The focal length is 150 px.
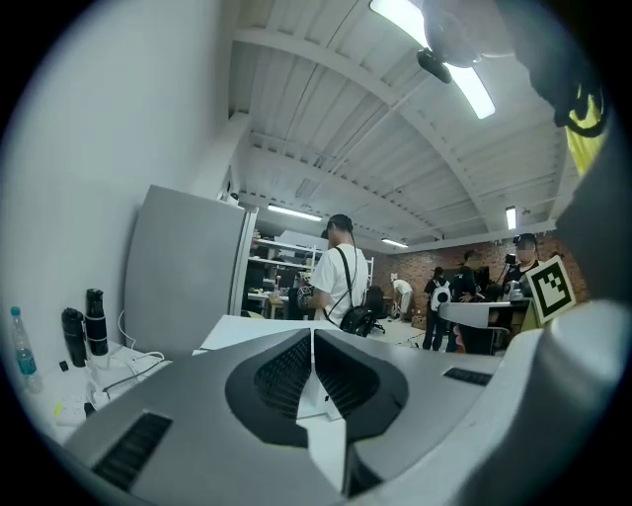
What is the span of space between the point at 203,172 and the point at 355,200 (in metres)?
2.792

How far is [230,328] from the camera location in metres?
0.402

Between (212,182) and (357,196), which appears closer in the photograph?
(212,182)

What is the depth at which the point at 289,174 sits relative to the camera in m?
2.500

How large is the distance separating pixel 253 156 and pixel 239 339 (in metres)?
2.378

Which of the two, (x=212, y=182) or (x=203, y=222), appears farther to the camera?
(x=212, y=182)

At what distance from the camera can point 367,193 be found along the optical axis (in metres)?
2.662

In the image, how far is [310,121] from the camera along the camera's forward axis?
1412 millimetres

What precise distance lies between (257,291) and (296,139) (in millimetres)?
2611

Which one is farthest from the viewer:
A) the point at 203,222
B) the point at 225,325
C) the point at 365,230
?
the point at 365,230

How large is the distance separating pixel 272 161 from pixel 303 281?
1.795 metres

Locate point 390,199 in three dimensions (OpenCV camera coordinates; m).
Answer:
(1.541, -1.142, 2.794)

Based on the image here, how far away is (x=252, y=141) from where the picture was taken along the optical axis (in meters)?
1.765

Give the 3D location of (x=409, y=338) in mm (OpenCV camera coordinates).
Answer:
(2201, 1989, 2908)

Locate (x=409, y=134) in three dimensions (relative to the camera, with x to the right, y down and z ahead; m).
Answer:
(1.116, -1.431, 1.325)

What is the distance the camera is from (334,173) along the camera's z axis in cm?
232.5

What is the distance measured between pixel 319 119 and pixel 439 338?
3881 millimetres

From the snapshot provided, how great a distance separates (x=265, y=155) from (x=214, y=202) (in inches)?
71.96

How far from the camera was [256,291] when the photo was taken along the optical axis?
2.690m

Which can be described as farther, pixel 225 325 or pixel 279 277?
pixel 279 277

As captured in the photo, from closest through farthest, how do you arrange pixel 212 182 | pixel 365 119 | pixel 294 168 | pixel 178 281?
pixel 178 281 < pixel 212 182 < pixel 365 119 < pixel 294 168

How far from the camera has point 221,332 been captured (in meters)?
0.360

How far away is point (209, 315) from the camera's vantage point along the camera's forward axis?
55.9 cm
